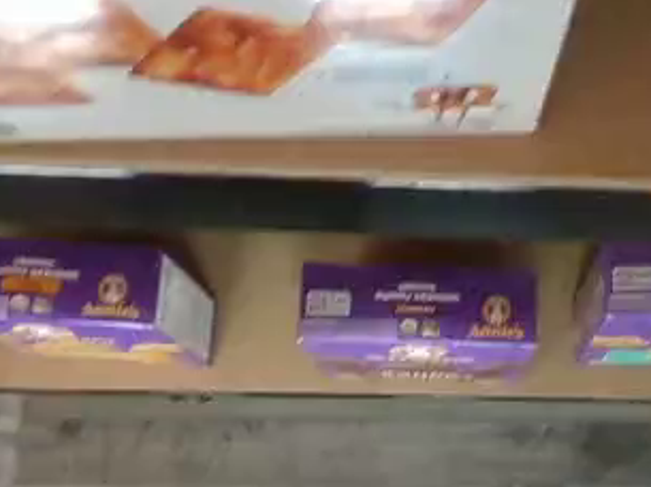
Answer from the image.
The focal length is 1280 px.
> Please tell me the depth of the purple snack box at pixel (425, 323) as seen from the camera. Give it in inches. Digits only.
29.1
